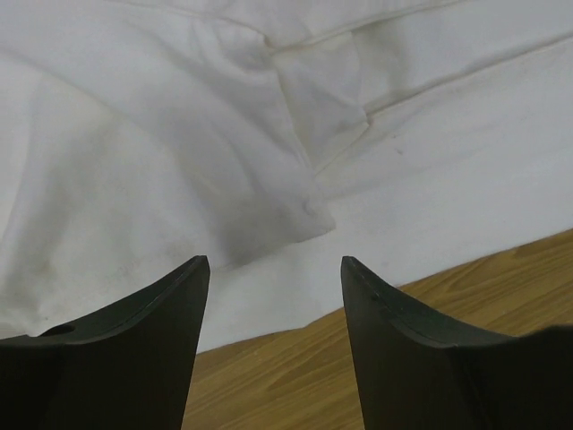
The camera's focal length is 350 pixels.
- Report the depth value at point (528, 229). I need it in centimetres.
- 20.9 centimetres.
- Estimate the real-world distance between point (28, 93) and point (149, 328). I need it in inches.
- 5.2 inches.
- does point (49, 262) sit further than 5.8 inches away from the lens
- Yes.
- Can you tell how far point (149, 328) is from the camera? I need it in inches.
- 3.4 inches.
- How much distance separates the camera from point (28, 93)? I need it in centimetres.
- 15.3 centimetres.
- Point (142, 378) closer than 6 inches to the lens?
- Yes.
